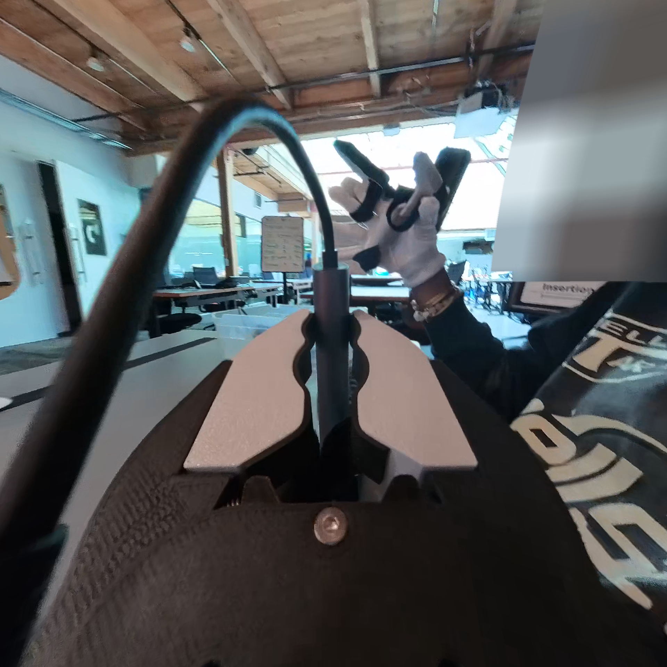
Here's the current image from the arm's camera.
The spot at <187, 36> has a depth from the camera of 2.87 meters.
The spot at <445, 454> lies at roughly 0.07 meters from the camera.
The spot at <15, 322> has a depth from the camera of 3.60 meters.
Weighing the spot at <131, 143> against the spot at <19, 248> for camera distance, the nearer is the spot at <19, 248>.
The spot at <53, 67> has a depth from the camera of 3.32 meters.
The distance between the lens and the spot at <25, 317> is 3.69 meters.
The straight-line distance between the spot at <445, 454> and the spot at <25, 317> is 5.48 meters.
